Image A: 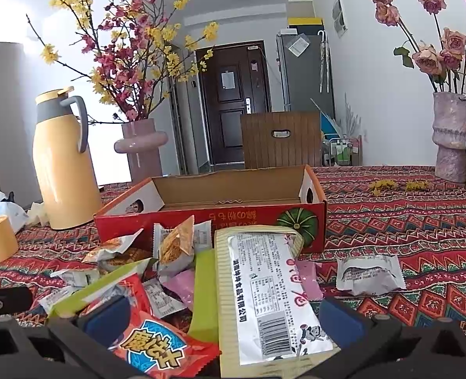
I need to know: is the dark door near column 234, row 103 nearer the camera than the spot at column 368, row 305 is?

no

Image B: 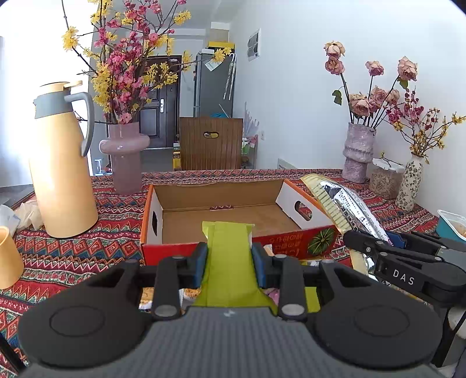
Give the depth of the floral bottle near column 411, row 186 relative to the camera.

approx. 1.7 ft

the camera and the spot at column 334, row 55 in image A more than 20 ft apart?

no

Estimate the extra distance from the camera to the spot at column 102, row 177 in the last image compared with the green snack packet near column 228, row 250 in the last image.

approx. 1.8 ft

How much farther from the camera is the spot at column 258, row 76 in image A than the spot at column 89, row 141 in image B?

14.3 ft

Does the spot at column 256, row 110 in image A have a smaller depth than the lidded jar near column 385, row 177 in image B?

no

